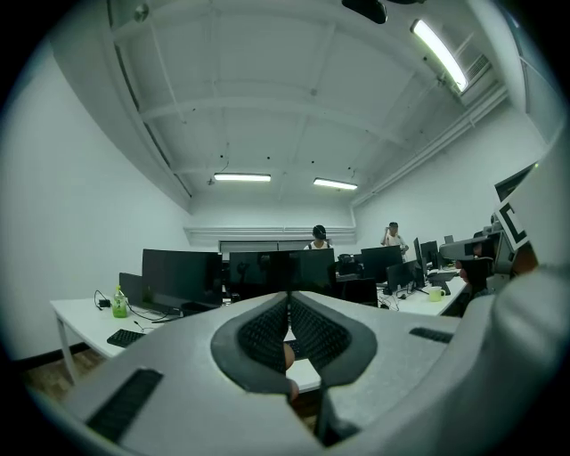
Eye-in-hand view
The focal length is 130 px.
Of the pair point <357, 143> and point <340, 119>, the one farther out is point <357, 143>.
Between point <337, 223> and point <296, 157>, the one lying at greater depth is point <337, 223>.
Point <337, 158> is at a depth of 2.96 m.
In camera coordinates, point <187, 143> has a depth of 2.18 m.
Point <318, 215> lies at roughly 4.16 m from the camera.
